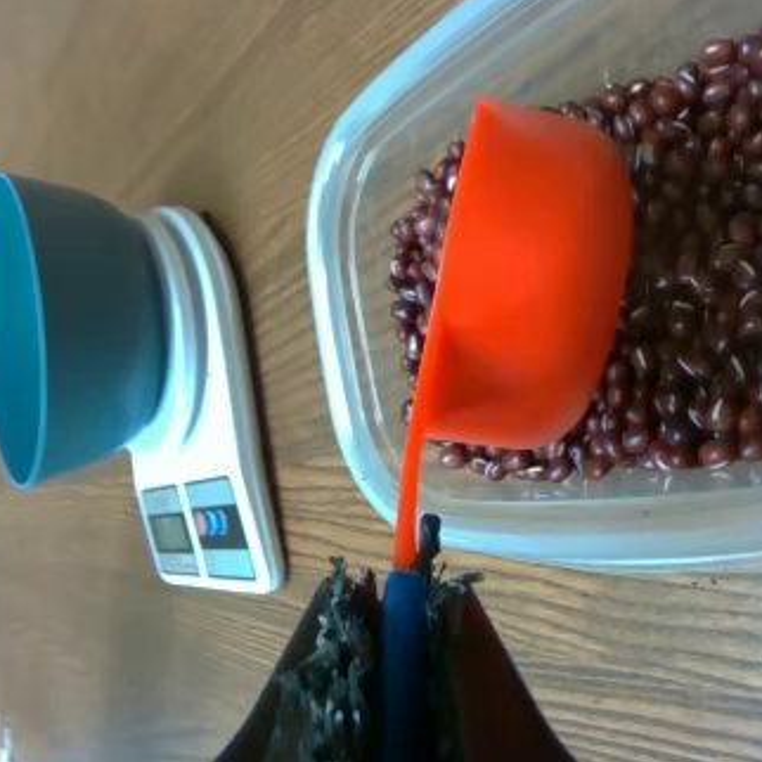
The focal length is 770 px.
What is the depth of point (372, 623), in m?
0.077
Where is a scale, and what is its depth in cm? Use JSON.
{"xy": [197, 448], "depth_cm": 41.3}
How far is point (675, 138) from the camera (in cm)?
16.7
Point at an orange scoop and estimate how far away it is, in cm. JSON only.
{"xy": [538, 223], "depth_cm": 12.9}
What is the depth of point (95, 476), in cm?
64.5
